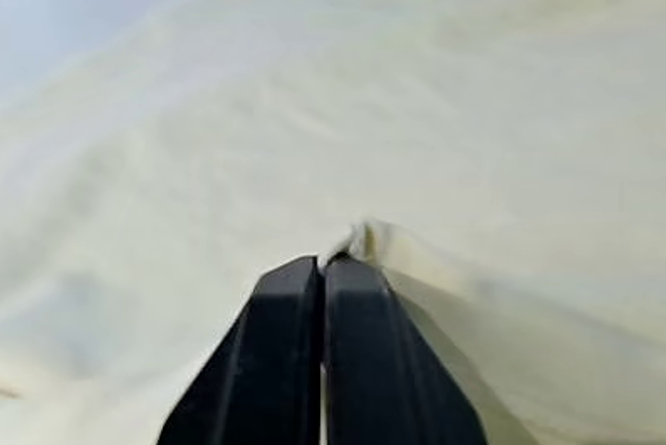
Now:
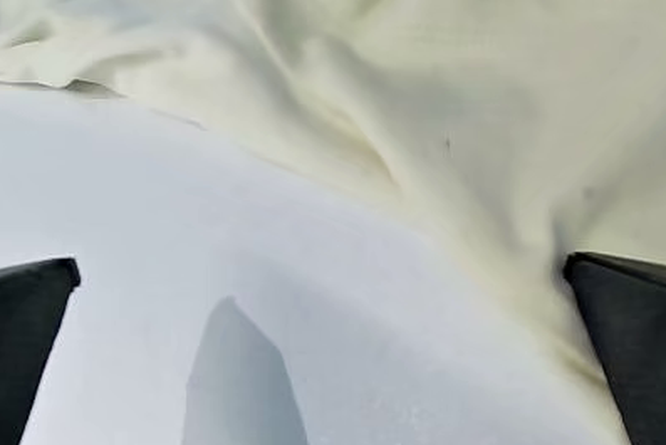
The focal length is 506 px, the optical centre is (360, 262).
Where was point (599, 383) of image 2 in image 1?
out of view
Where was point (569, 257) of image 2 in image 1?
out of view
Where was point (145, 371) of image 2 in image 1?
out of view
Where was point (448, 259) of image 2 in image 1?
out of view
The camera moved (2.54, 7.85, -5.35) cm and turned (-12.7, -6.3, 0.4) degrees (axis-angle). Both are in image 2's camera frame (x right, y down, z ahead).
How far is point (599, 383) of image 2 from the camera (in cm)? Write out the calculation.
Match in image 1: out of view, so can't triangulate
Estimated depth ≈ 8.3 cm
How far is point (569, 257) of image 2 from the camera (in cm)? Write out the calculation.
Match in image 1: out of view, so can't triangulate
Estimated depth ≈ 9.0 cm
